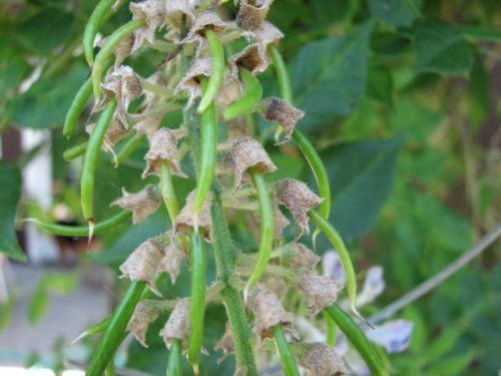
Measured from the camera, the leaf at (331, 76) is 27.7cm away.
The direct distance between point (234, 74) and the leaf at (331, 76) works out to 10.4cm.
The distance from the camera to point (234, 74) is 17.7cm.
